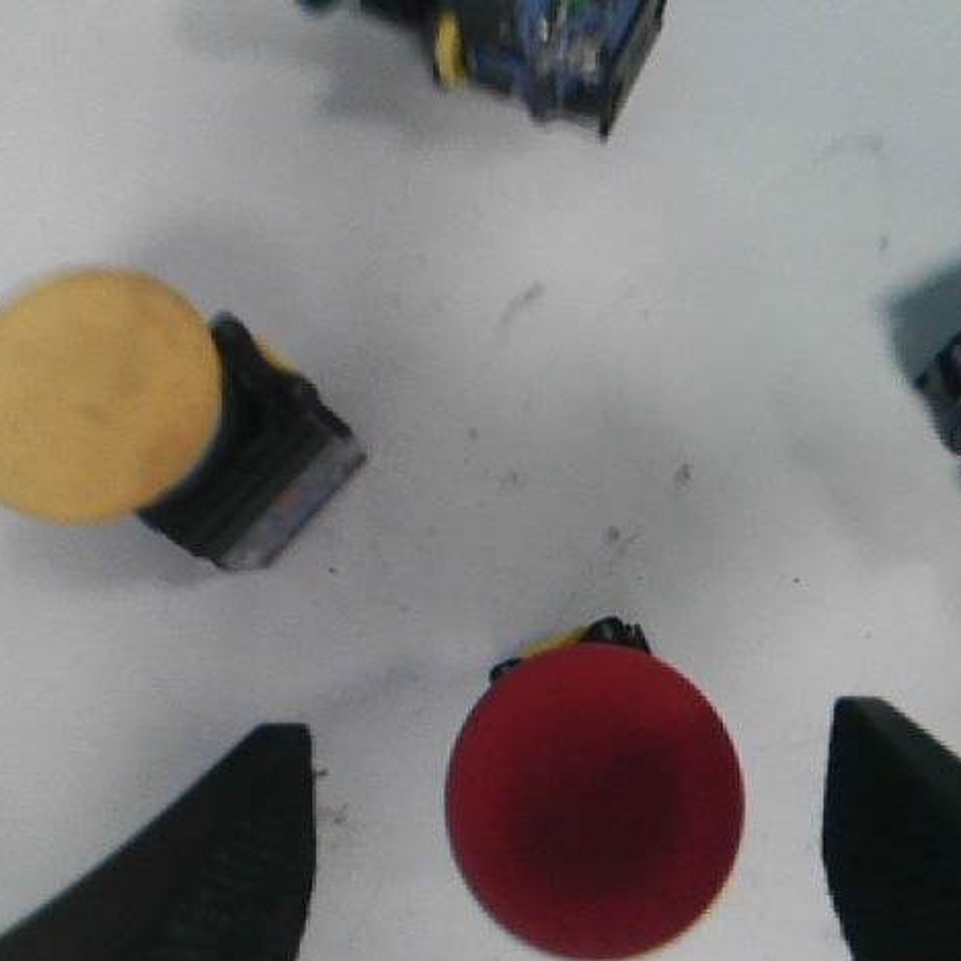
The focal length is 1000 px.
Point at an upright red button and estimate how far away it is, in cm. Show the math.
Position in the image: (594, 822)
Edge pixels: (531, 655), (656, 947)
Apparent size = √((656 - 531)² + (947 - 655)²) = 318 px
Physical size ≈ 3.9 cm
Depth = focal length × physical size / apparent size = 1000 × 3.9 / 318 = 12.3 cm
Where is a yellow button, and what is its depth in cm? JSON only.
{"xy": [89, 395], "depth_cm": 14.1}
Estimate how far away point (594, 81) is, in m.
0.203
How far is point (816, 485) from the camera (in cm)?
20.8
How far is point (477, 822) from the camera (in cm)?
13.1
